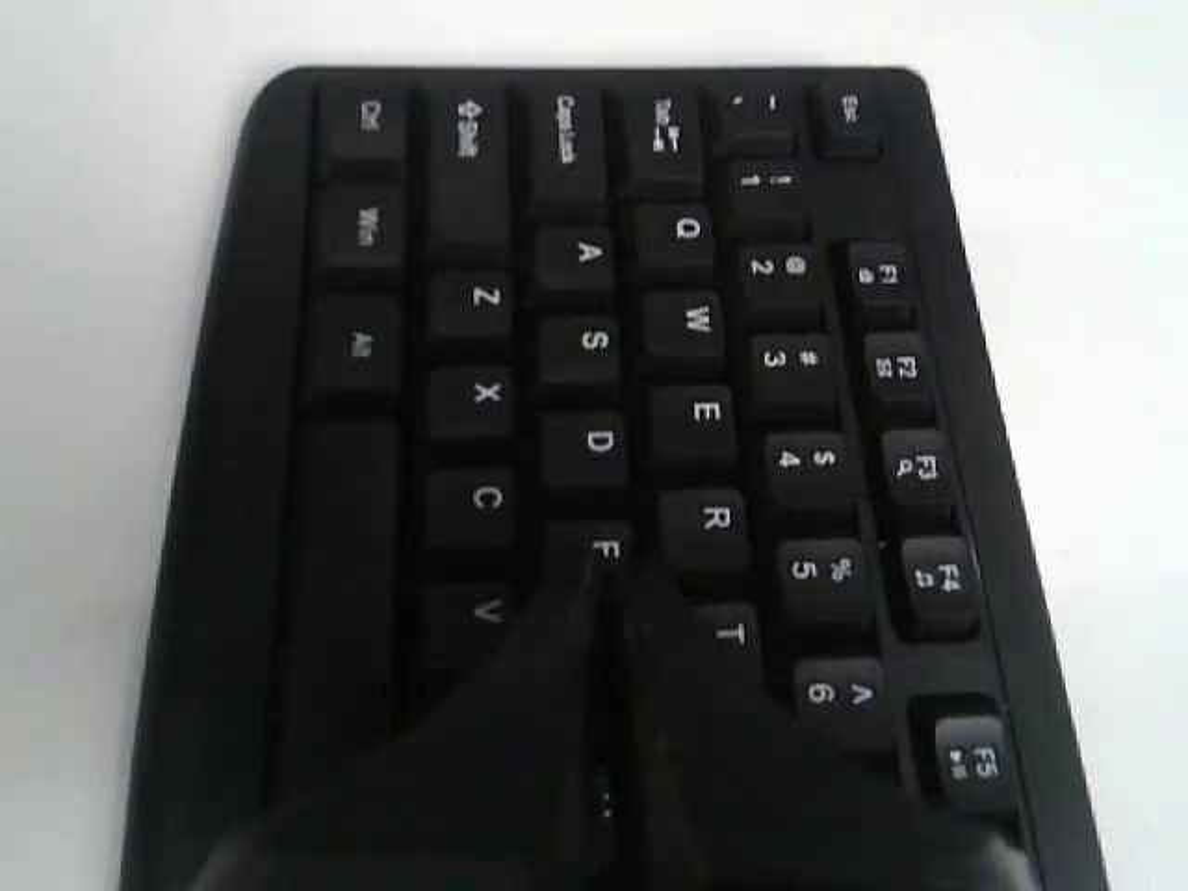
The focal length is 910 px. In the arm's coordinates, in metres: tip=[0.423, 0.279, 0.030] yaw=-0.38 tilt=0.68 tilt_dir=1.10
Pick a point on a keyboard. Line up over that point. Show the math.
Keyboard: at (372, 390)
Spot straight below the gripper: (588, 672)
Gap right in the image ~ -0.036 m
Gap up in the image ~ 0.045 m
Image right, in the arm's axes = (cos(yaw), sin(yaw)) = (cos(-0.38), sin(-0.38)) = (0.929, -0.371)
Image up, in the arm's axes = (-sin(yaw), cos(yaw)) = (0.371, 0.929)
Move = gap right * image right + gap up * image up = -0.036 * (0.929, -0.371) + 0.045 * (0.371, 0.929) = (-0.017, 0.055) m
New position = tip + move = (0.423, 0.279) + (-0.017, 0.055) = (0.406, 0.334) m
Length of the move = sqrt((-0.017)**2 + 0.055**2) = 0.058 m
Lined up already (within 0.02 m)? 0.058 >= 0.02, so no
